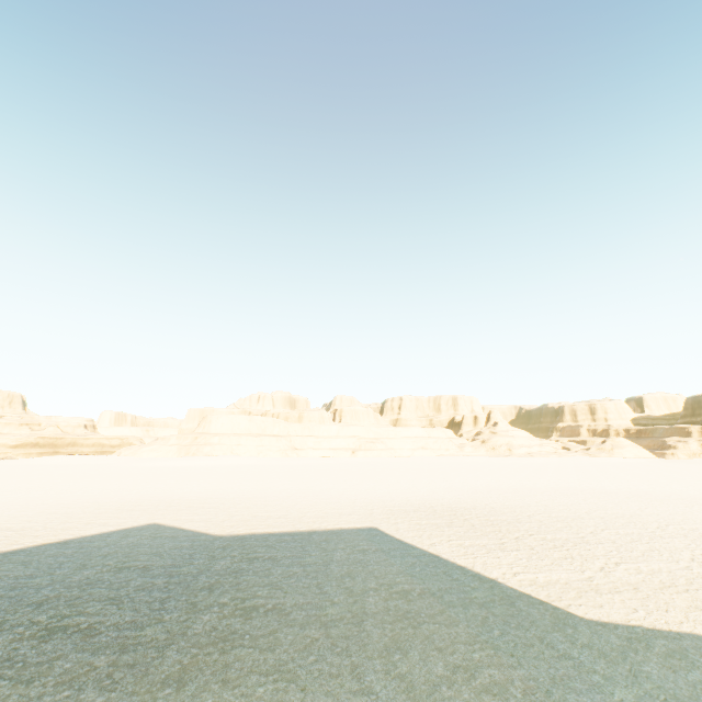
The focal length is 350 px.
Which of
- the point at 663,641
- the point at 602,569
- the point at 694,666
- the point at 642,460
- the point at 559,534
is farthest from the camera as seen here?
the point at 642,460

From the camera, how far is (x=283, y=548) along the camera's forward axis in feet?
40.9

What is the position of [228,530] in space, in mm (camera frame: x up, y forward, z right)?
(-7720, 15109, -5265)

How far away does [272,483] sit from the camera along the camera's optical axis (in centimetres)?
3294

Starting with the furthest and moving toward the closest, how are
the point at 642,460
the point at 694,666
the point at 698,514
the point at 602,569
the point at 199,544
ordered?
the point at 642,460 → the point at 698,514 → the point at 199,544 → the point at 602,569 → the point at 694,666

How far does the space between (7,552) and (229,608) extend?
9905 millimetres

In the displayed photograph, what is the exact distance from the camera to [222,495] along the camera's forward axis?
993 inches

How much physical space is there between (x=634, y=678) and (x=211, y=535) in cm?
1352

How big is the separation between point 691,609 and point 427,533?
826 cm

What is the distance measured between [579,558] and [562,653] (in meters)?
6.51

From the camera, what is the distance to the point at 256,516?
18.1 metres

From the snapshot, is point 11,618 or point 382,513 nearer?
point 11,618

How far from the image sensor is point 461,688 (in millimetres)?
5395

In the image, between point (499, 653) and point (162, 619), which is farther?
point (162, 619)

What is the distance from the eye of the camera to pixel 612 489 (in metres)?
28.9

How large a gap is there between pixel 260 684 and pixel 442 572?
254 inches

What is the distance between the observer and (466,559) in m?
11.4

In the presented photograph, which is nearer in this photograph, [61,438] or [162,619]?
[162,619]

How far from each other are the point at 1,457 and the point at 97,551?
80877 millimetres

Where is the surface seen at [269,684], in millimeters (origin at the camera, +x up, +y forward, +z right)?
(-5193, 5457, -1270)

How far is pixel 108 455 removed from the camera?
73438 mm

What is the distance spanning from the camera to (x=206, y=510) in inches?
768

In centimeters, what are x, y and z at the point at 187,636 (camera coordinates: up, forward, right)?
(-554, 681, -318)
